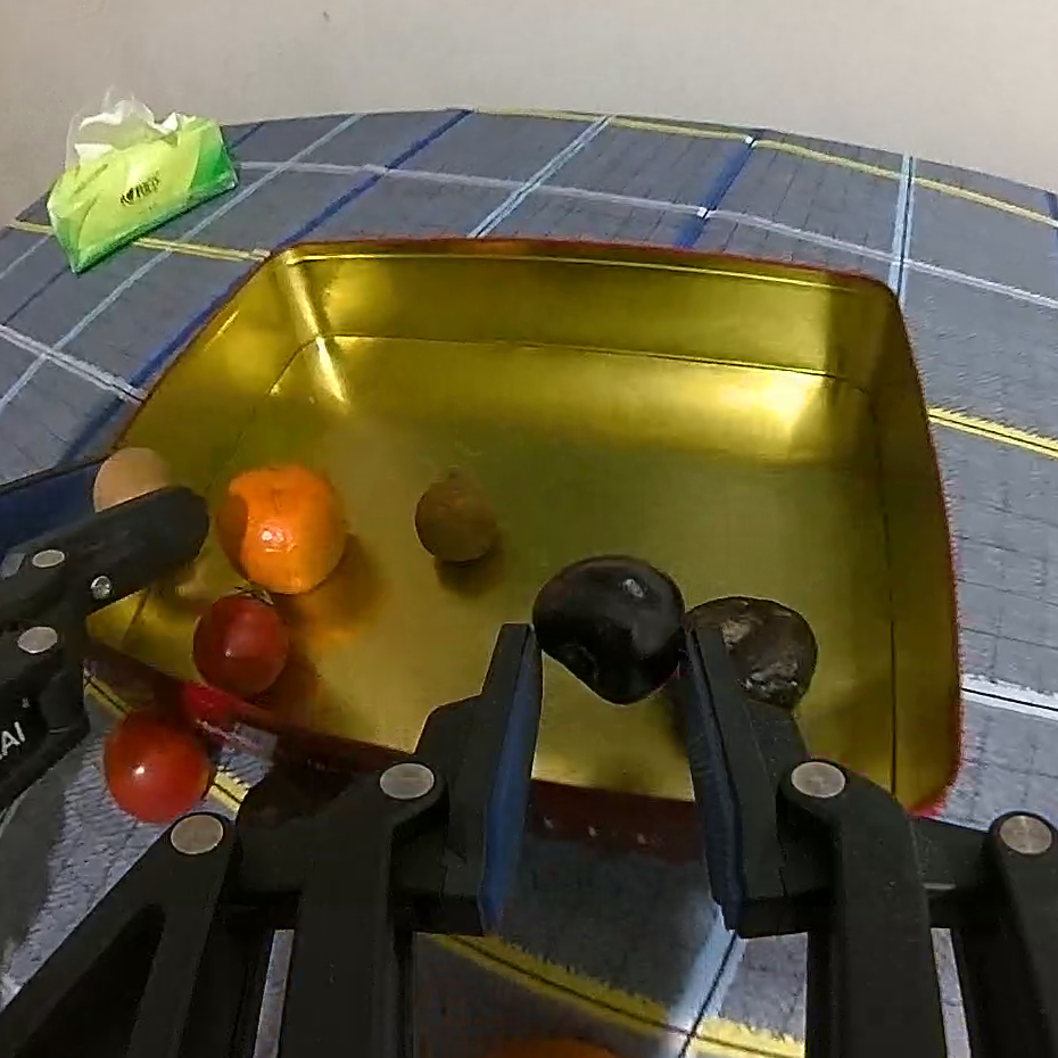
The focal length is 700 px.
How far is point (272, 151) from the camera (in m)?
0.460
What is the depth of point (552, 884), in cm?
14.6
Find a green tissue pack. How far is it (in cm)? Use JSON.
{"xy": [141, 192], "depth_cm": 36.6}
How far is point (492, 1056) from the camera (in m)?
0.103
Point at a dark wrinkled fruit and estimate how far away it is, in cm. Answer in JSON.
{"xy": [761, 642], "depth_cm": 15.8}
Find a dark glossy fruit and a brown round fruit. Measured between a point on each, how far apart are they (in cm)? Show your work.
Dark glossy fruit: at (613, 625), depth ≈ 11.3 cm
Brown round fruit: at (456, 517), depth ≈ 19.5 cm
Gap in the image plane ≈ 4.6 cm
Depth gap = 19.5 - 11.3 = 8.2 cm
Distance = sqrt(gap in the image plane^2 + depth gap^2) = sqrt(4.6^2 + 8.2^2) = 9.4 cm
